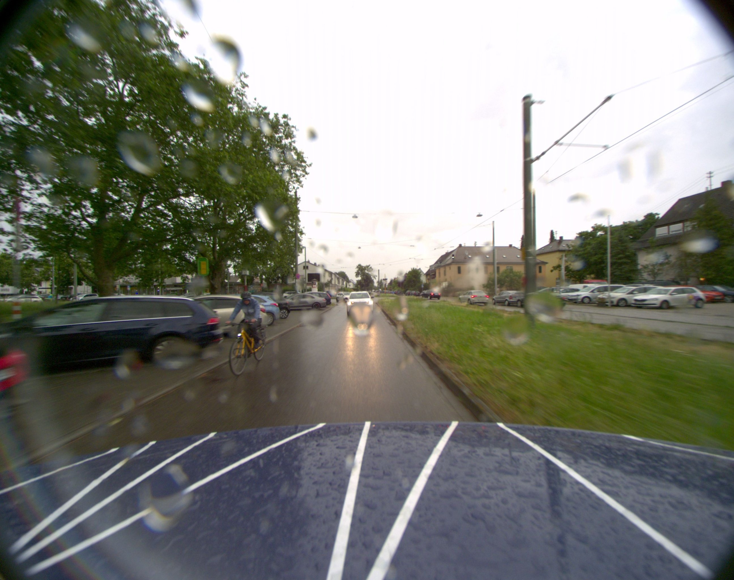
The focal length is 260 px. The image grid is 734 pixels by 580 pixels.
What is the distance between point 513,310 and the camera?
596 inches

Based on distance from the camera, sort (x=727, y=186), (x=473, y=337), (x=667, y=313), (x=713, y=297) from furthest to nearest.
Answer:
(x=727, y=186) → (x=713, y=297) → (x=667, y=313) → (x=473, y=337)

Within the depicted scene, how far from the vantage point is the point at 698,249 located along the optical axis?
2710 centimetres

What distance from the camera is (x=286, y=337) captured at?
394 inches

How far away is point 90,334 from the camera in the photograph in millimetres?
4909

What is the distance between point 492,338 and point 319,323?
29.6 feet

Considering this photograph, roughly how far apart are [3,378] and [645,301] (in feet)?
90.6

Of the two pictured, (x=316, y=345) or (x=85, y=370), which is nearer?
(x=85, y=370)

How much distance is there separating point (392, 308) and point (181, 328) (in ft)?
45.1

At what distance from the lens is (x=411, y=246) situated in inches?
1043

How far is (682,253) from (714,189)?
12643mm

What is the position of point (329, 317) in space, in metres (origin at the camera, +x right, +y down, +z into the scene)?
(-2.52, 1.60, 16.63)

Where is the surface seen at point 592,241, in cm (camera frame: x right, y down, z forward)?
(3434, -792, 3956)

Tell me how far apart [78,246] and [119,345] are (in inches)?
701

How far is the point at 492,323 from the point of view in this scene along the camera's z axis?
30.1ft

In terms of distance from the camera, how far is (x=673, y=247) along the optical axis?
31.9 metres

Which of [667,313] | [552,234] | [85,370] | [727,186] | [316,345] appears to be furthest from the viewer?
[552,234]

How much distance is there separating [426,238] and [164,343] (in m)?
43.6

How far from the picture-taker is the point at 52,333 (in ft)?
15.7

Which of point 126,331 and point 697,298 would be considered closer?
point 126,331

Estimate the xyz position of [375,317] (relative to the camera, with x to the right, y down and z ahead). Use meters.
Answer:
(0.41, 1.47, 15.36)

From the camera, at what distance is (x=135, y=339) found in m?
5.25

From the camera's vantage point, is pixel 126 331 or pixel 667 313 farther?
pixel 667 313
